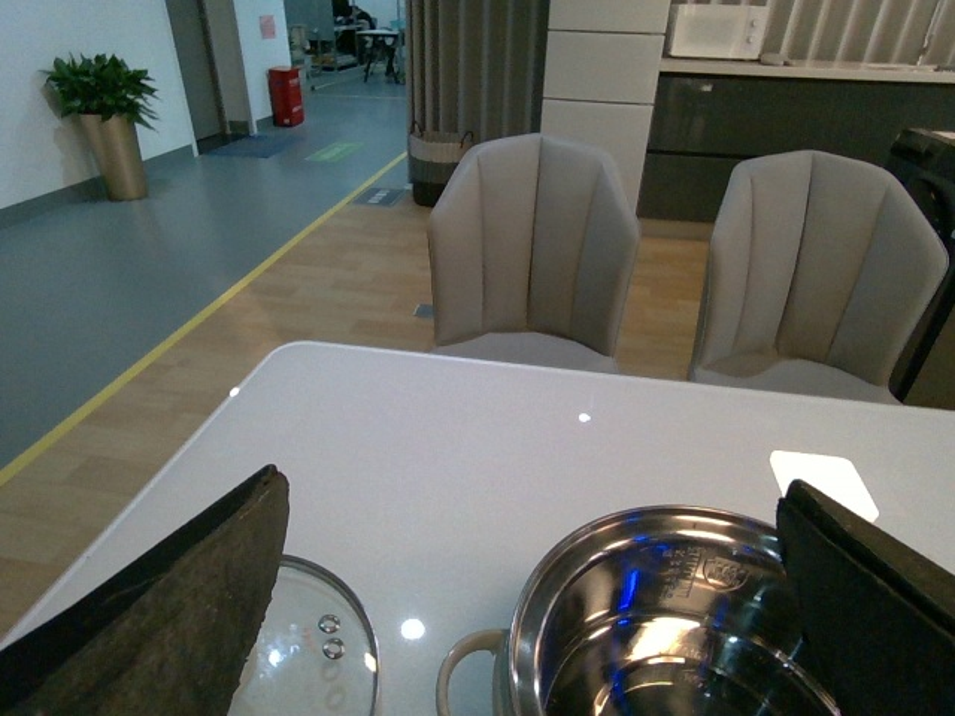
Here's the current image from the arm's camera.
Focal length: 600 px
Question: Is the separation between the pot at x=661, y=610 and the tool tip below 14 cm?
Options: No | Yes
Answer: No

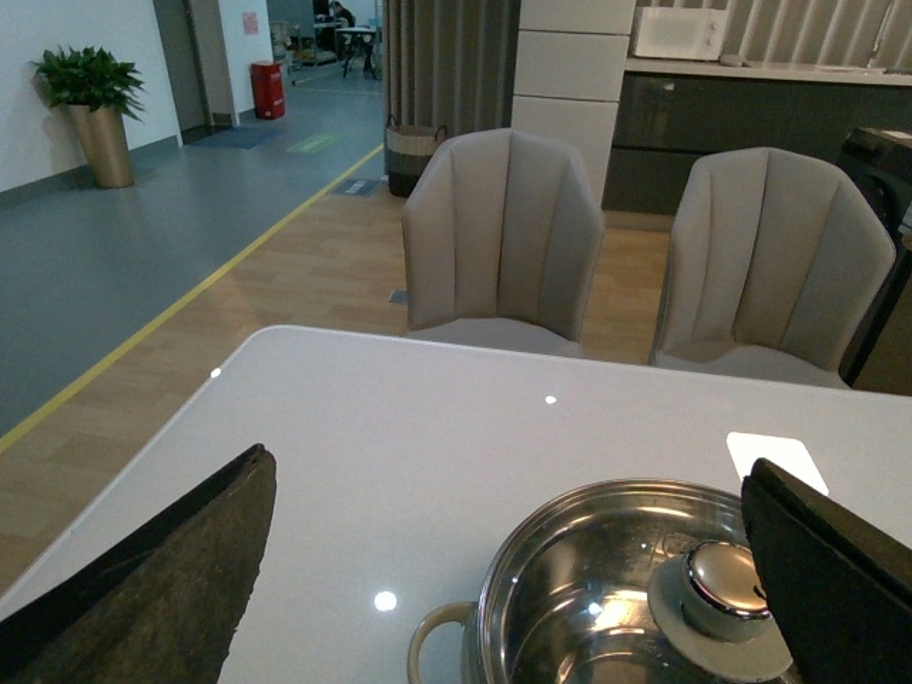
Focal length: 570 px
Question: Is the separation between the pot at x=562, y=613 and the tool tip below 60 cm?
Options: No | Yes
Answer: Yes

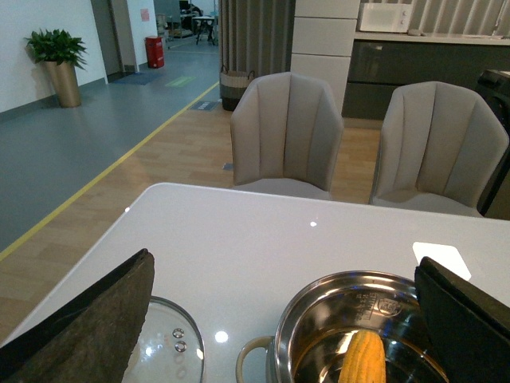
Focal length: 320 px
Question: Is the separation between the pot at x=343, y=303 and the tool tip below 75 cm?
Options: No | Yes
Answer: Yes

